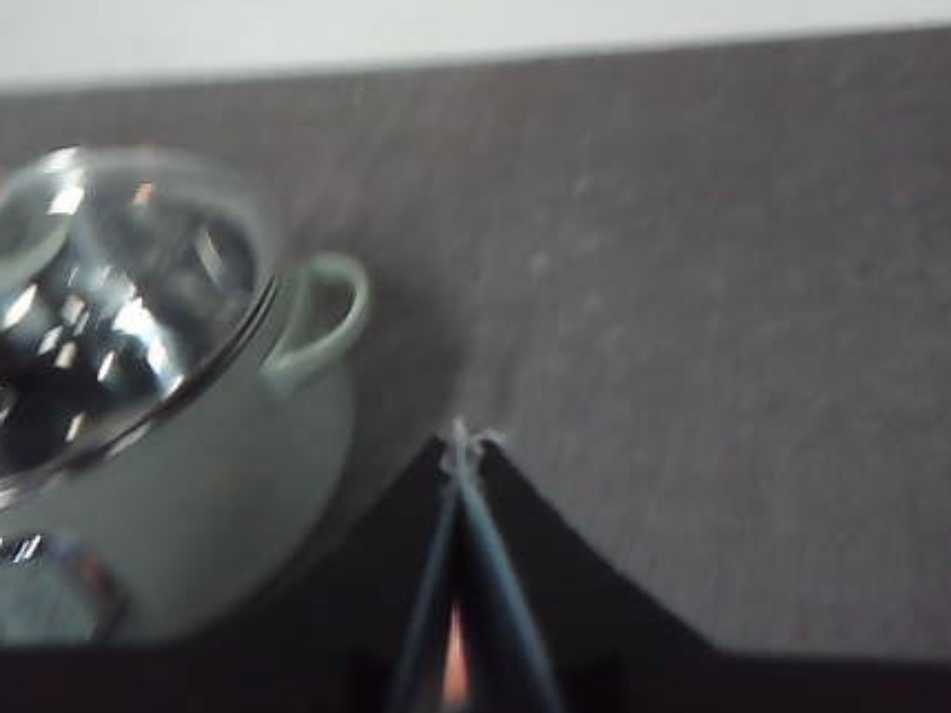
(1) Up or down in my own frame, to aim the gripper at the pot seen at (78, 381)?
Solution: down
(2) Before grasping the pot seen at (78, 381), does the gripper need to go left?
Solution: yes
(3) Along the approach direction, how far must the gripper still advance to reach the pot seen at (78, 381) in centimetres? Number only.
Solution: 35.6
